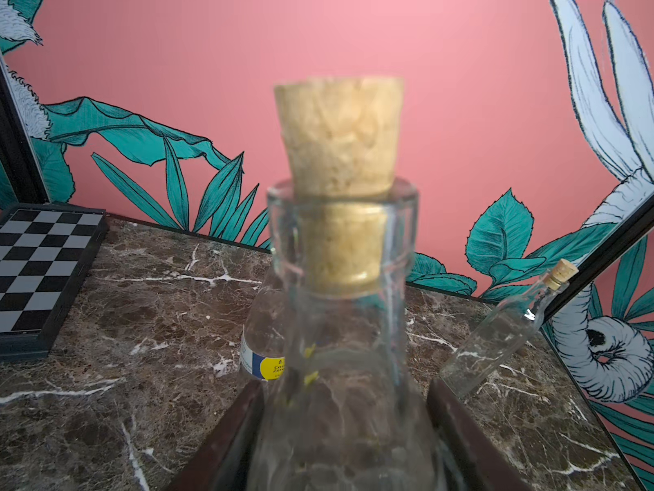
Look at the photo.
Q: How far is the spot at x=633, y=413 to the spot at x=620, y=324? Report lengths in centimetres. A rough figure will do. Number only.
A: 16
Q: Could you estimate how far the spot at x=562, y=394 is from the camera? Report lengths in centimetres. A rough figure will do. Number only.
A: 53
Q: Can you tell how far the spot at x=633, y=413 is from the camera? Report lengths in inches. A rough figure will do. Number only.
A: 20
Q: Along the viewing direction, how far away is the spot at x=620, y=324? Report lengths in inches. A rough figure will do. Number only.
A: 22
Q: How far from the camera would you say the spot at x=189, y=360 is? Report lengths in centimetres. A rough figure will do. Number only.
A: 41
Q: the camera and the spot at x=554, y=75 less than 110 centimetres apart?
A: yes
